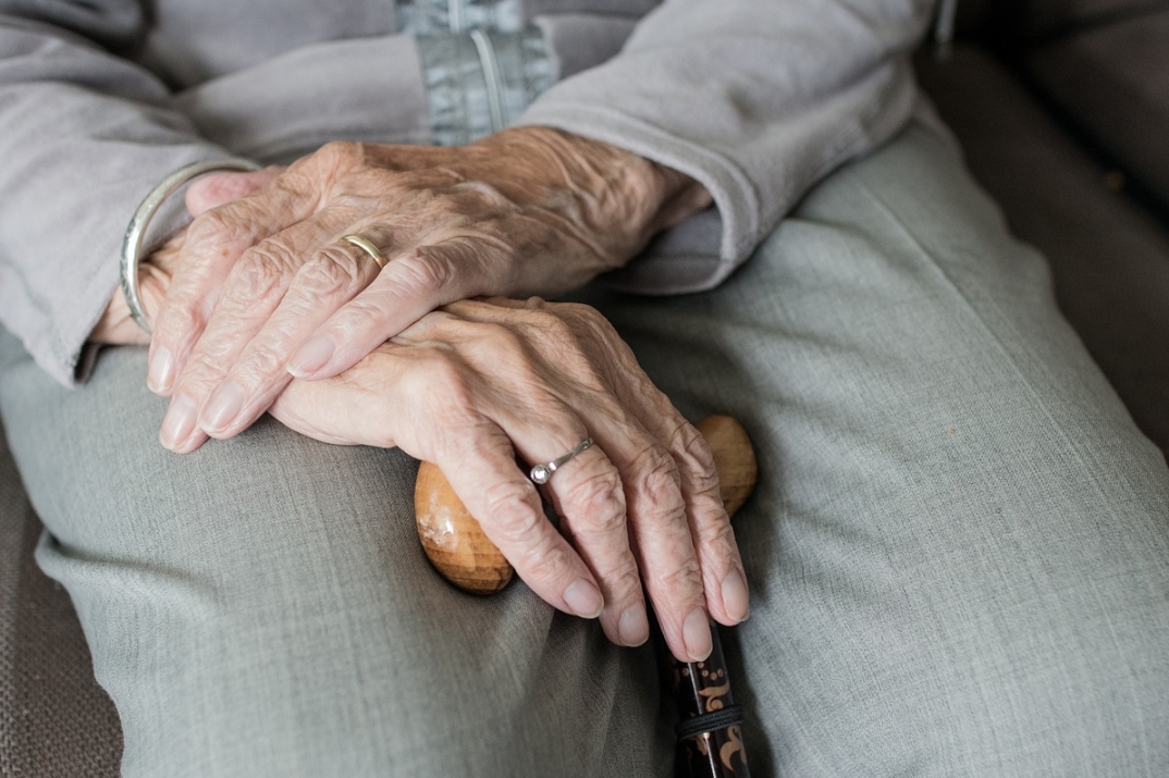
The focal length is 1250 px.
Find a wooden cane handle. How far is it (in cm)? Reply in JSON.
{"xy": [487, 558], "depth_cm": 42.0}
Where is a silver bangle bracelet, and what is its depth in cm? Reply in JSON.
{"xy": [150, 211], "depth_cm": 47.9}
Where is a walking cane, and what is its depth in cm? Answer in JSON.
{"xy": [688, 679], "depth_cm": 45.1}
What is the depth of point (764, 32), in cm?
60.1
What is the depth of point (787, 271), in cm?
55.1
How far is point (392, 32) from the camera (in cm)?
61.6
